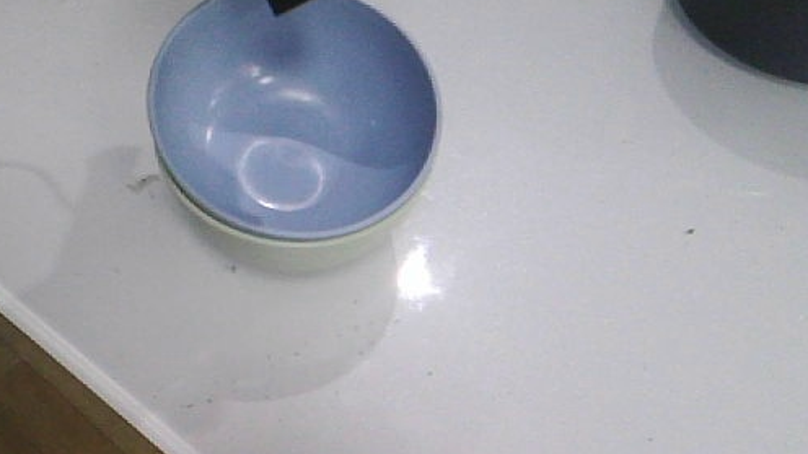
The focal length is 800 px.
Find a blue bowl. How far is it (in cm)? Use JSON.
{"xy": [294, 121], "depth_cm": 42.5}
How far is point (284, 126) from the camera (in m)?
0.42
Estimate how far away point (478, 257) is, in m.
0.42
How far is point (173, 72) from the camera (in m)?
0.38
